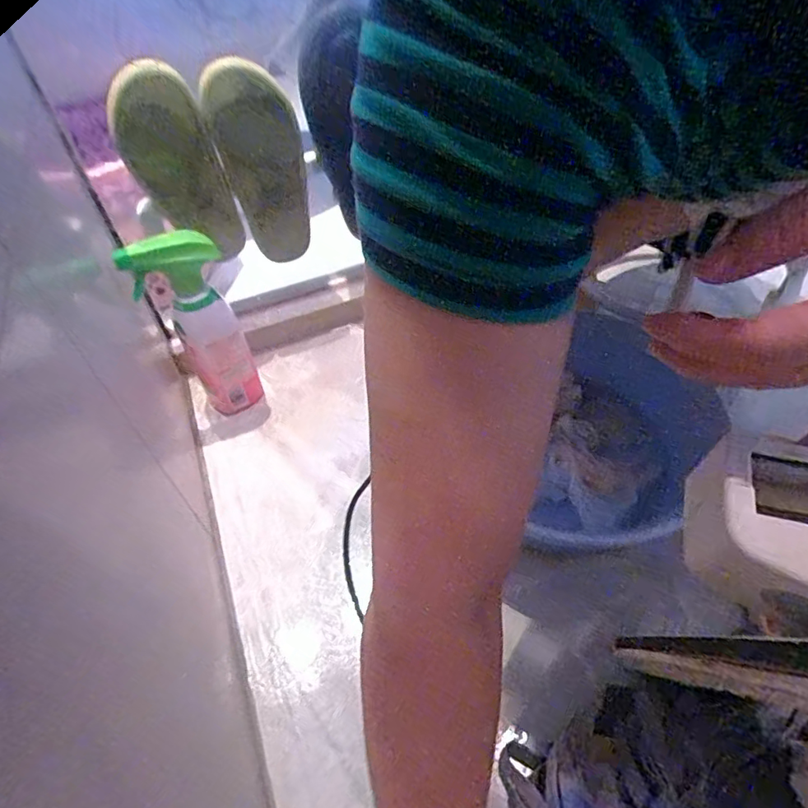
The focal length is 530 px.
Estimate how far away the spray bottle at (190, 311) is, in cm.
59.3
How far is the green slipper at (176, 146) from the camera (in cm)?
57.5
